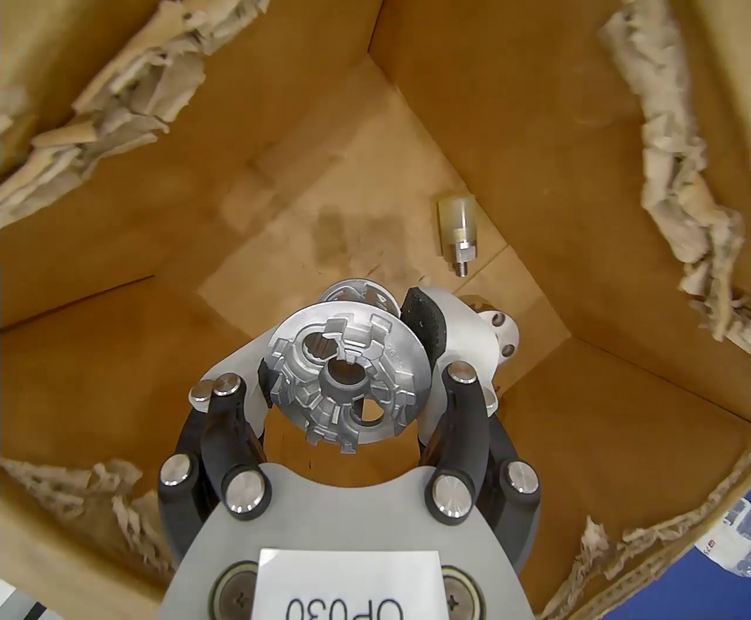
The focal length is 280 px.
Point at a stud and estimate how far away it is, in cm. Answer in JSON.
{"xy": [457, 233], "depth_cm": 20.3}
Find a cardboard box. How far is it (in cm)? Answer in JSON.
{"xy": [528, 147], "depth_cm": 13.3}
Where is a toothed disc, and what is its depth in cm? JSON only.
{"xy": [345, 376], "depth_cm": 10.0}
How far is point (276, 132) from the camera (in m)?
0.174
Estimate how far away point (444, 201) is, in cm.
20.6
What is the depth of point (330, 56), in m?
0.140
